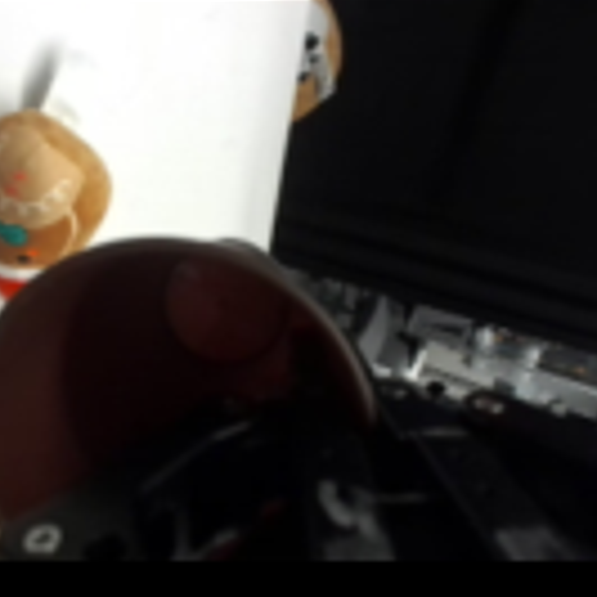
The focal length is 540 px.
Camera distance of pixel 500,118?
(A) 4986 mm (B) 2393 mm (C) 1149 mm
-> C
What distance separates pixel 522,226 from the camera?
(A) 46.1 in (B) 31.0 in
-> A
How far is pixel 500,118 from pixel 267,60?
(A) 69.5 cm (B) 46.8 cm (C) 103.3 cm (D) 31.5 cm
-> A
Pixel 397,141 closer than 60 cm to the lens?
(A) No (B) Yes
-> A
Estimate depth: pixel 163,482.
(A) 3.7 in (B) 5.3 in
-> A
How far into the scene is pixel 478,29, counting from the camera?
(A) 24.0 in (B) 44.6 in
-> B
